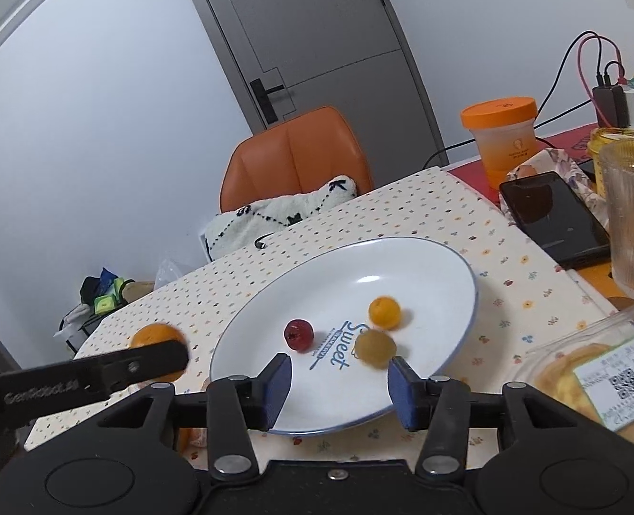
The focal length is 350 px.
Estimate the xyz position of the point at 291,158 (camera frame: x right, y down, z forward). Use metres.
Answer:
(-0.076, -0.292, 1.015)

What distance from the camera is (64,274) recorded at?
72.99 inches

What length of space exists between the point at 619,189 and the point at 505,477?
0.210 meters

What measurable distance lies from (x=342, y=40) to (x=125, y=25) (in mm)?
1140

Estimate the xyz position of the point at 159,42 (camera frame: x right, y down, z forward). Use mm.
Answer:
(-808, -1091, 1422)

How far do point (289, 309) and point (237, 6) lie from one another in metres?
1.698

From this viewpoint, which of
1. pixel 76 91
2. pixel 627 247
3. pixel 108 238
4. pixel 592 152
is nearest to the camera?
pixel 627 247

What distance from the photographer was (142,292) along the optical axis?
5.747 feet

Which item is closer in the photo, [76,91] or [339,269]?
[339,269]

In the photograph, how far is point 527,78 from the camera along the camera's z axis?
2.643 ft

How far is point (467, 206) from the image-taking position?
1.262ft

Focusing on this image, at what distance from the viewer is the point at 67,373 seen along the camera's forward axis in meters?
0.111

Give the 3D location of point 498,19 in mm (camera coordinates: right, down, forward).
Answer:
(517, -716, 769)

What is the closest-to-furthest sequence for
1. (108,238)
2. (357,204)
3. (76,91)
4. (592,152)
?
(592,152) → (357,204) → (76,91) → (108,238)

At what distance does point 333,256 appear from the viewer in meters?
0.338

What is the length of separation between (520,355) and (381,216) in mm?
308

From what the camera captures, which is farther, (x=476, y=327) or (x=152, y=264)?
(x=152, y=264)

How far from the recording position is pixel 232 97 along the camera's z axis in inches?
62.35

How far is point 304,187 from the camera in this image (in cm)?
102.4

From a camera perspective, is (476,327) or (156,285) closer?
(476,327)

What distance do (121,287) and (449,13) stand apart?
2.021 metres

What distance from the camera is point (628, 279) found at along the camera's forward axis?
0.178 meters

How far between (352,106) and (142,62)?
1109mm
